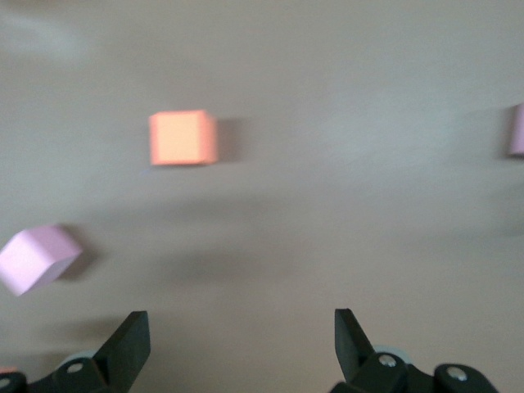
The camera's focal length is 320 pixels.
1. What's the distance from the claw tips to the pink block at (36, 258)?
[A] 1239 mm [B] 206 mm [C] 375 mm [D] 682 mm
[C]
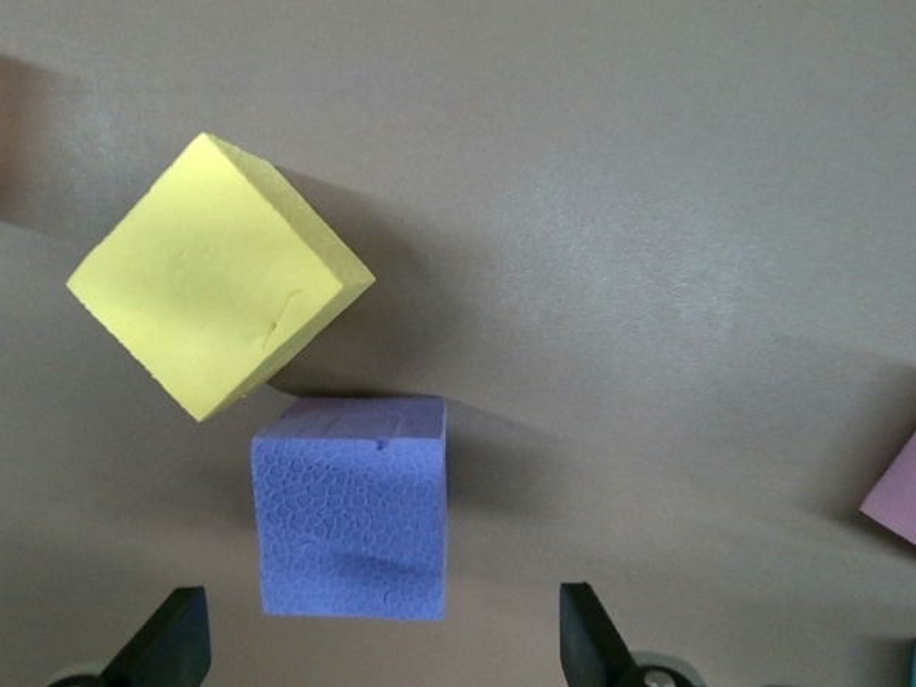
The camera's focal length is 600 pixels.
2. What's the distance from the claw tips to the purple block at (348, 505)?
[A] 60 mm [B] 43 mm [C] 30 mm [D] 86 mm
[C]
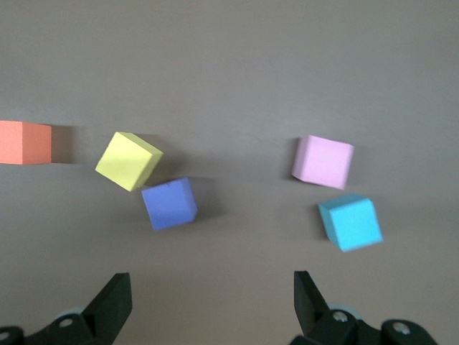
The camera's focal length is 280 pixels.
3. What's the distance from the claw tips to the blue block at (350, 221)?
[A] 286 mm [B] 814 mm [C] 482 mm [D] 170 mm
[A]
